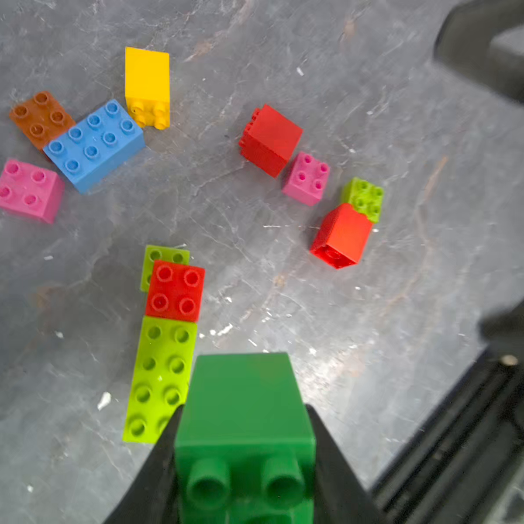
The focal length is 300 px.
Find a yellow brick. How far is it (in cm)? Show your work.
Location: (146, 84)
Endpoints: (124, 88), (170, 88)
Apparent size = 170 − 124 = 46 px
True size ≈ 3.3 cm
Distance = focal length × true size ÷ apparent size = 300 × 3.3 ÷ 46 = 21.5 cm
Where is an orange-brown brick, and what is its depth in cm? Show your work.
Location: (40, 118)
Endpoints: (24, 133), (58, 103)
Apparent size = √((58 − 24)² + (133 − 103)²) = 45 px
True size ≈ 3.2 cm
Distance = focal length × true size ÷ apparent size = 300 × 3.2 ÷ 45 = 21.3 cm
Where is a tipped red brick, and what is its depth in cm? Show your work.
Location: (270, 138)
Endpoints: (246, 125), (291, 155)
Apparent size = √((291 − 246)² + (155 − 125)²) = 54 px
True size ≈ 4.3 cm
Distance = focal length × true size ÷ apparent size = 300 × 4.3 ÷ 54 = 23.9 cm
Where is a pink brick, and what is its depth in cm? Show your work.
Location: (27, 191)
Endpoints: (22, 214), (37, 166)
Apparent size = √((37 − 22)² + (214 − 166)²) = 50 px
True size ≈ 3.2 cm
Distance = focal length × true size ÷ apparent size = 300 × 3.2 ÷ 50 = 19.2 cm
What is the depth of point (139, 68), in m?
0.220
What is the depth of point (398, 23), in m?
0.336
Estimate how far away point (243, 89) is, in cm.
27.5
